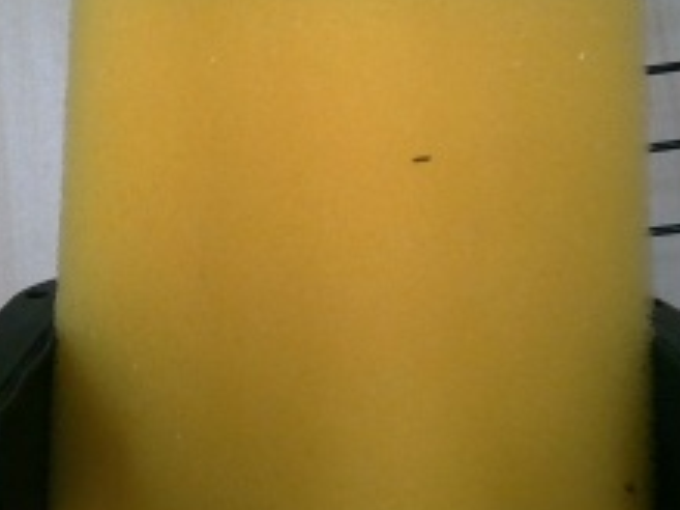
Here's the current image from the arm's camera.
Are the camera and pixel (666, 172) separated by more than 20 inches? No
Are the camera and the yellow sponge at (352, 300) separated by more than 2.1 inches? Yes
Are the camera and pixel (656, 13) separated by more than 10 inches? No
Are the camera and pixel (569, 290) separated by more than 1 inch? Yes
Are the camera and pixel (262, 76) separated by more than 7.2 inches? No
